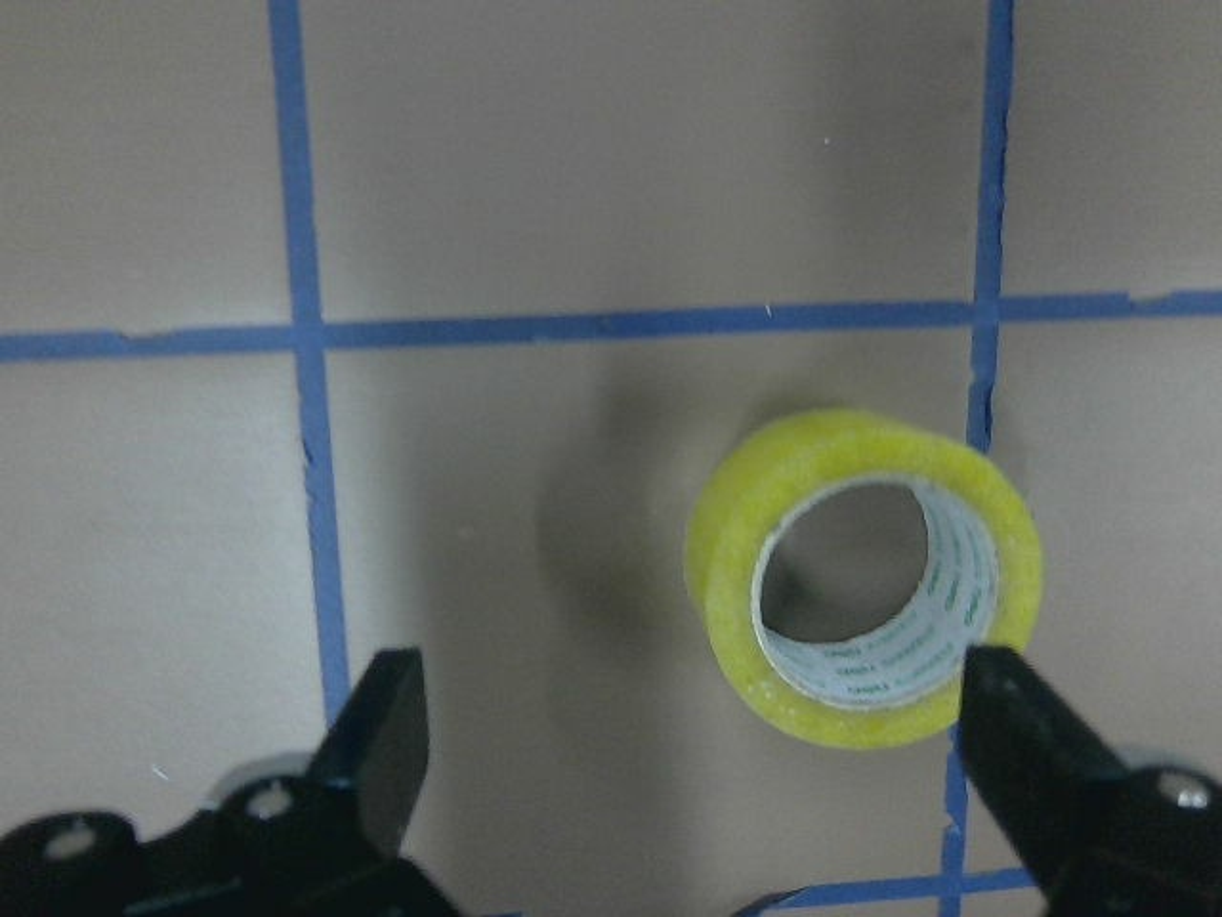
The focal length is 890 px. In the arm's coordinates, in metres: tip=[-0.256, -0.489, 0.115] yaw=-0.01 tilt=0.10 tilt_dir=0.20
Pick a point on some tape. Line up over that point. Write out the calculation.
Tape: pixel (881, 688)
Where the gripper would land: (621, 477)
Gap right in the image ≈ 0.087 m
Gap up in the image ≈ -0.071 m
Image right, in the arm's axes = (cos(yaw), sin(yaw)) = (cos(-0.01), sin(-0.01)) = (1.000, -0.010)
Image up, in the arm's axes = (-sin(yaw), cos(yaw)) = (0.010, 1.000)
Move = gap right × image right + gap up × image up = 0.087 × (1.000, -0.010) + (-0.071) × (0.010, 1.000) = (0.086, -0.072) m
New position = tip + move = (-0.256, -0.489) + (0.086, -0.072) = (-0.170, -0.561) m
Distance to move = √(0.086² + (-0.072)²) = 0.112 m
Lined up to begin with (within 0.02 m)? 0.112 ≥ 0.02, so no
